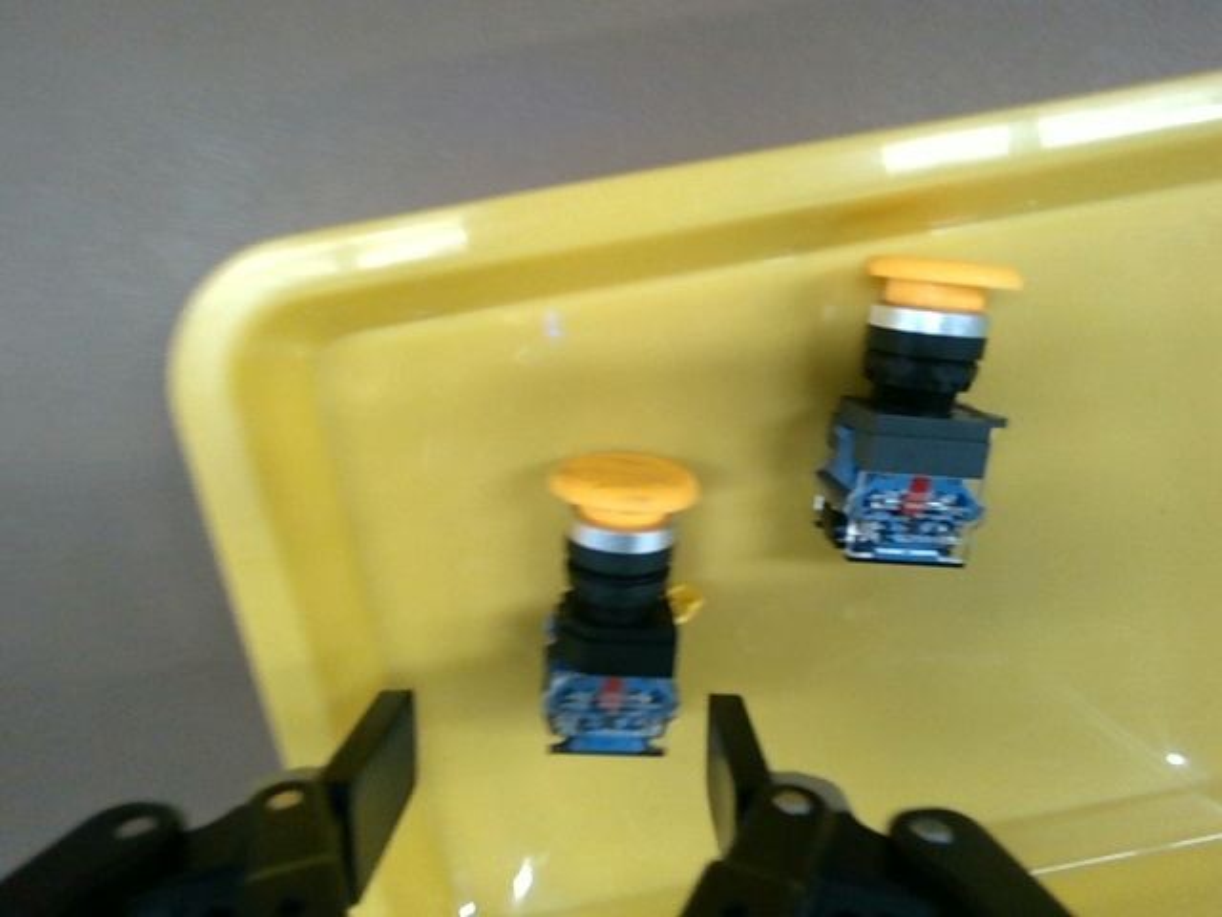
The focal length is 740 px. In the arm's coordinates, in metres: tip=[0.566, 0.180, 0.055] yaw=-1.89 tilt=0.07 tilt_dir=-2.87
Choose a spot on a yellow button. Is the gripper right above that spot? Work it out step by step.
Yellow button: at (621, 491)
Going straight down, the gripper lands at: (568, 671)
Error right in the image ≈ 0.015 m
Error up in the image ≈ 0.048 m
Image right, in the arm's axes = (cos(yaw), sin(yaw)) = (cos(-1.89), sin(-1.89)) = (-0.314, -0.949)
Image up, in the arm's axes = (-sin(yaw), cos(yaw)) = (0.949, -0.314)
Move = error right × image right + error up × image up = 0.015 × (-0.314, -0.949) + 0.048 × (0.949, -0.314) = (0.041, -0.029) m
New position = tip + move = (0.566, 0.180) + (0.041, -0.029) = (0.607, 0.151) m
Distance to move = √(0.041² + (-0.029)²) = 0.050 m
Lined up (within 0.02 m)? 0.050 ≥ 0.02, so no
